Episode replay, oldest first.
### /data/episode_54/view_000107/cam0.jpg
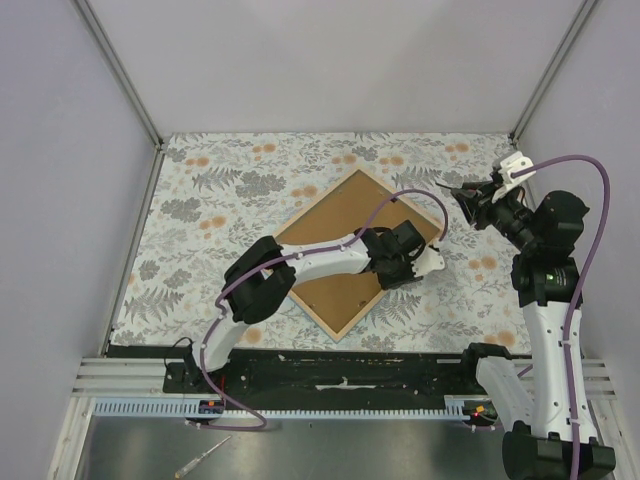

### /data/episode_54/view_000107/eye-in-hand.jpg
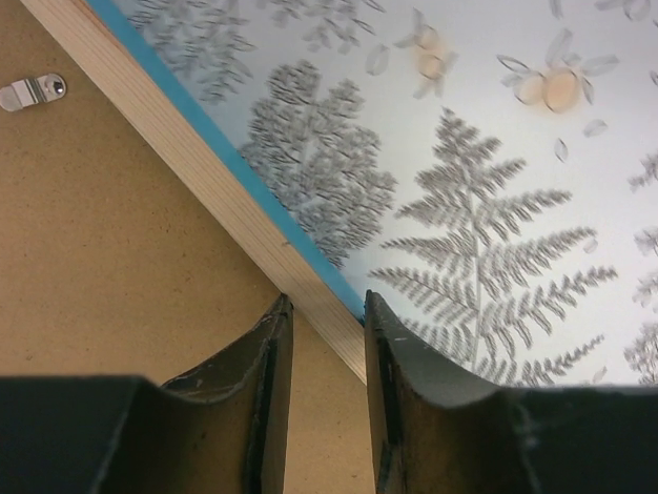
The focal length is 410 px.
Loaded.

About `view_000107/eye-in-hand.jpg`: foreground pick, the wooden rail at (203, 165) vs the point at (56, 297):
The wooden rail at (203, 165)
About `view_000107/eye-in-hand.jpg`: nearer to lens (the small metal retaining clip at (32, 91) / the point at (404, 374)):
The point at (404, 374)
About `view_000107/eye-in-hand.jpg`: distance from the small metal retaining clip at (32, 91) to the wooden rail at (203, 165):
60 millimeters
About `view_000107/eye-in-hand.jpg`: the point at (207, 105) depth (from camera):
142 millimeters
